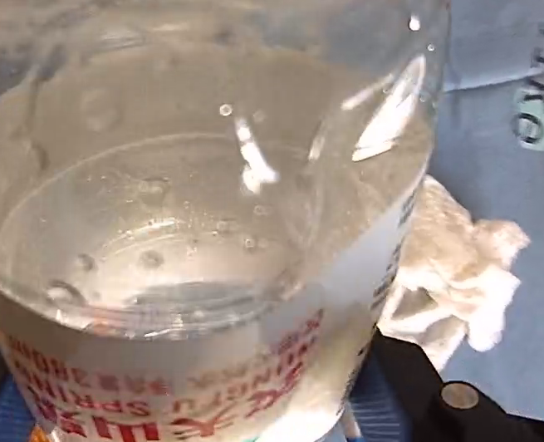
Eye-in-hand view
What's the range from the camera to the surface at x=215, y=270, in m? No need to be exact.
about 0.07 m
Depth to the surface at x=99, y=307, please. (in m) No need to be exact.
about 0.06 m
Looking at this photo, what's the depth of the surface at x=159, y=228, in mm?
about 68 mm
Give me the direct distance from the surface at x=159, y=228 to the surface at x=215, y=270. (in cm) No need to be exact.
about 1 cm
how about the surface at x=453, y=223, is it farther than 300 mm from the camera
no
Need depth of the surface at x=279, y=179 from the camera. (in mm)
about 70 mm
